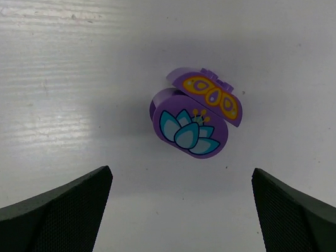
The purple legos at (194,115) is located 5.1 cm from the end effector's fingertips.
